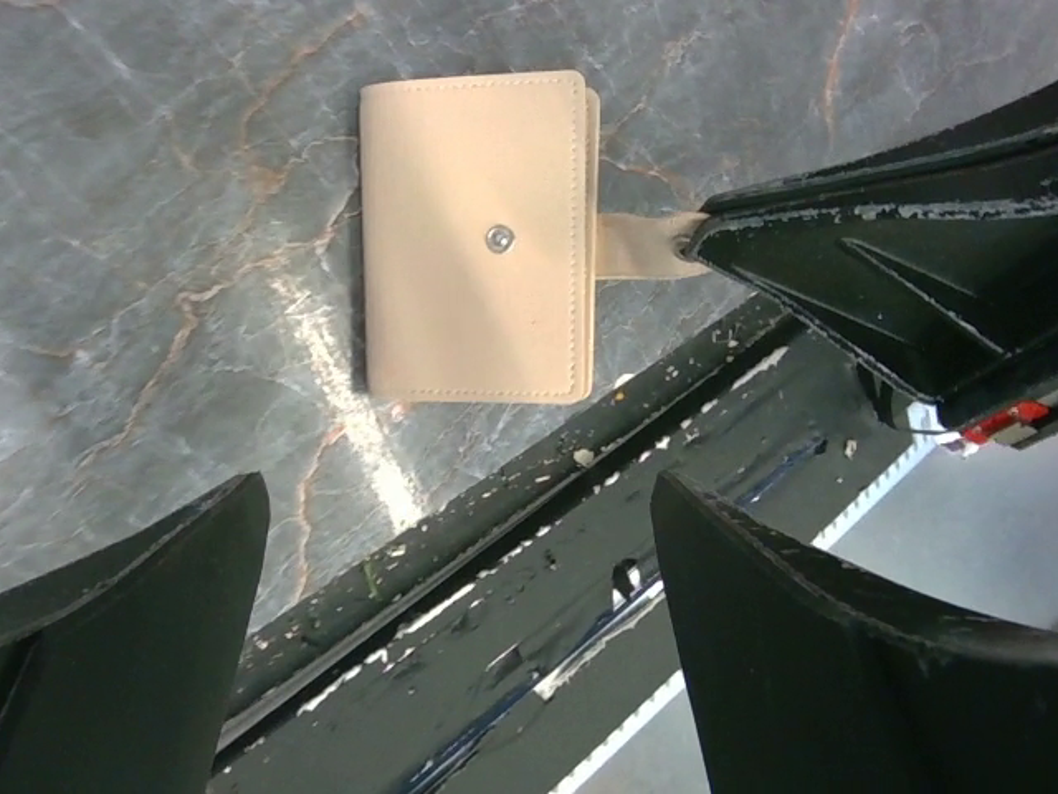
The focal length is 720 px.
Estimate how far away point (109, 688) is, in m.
0.082
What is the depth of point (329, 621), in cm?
26.9
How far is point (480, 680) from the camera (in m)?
0.299
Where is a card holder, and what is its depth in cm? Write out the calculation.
Position in the image: (493, 243)
Edges: (528, 74), (538, 403)
Span in pixels = sqrt((538 - 528)^2 + (403 - 74)^2) = 329 px
True span ≈ 10.3 cm
Distance = focal length * true span / span in pixels = 720 * 10.3 / 329 = 22.5 cm
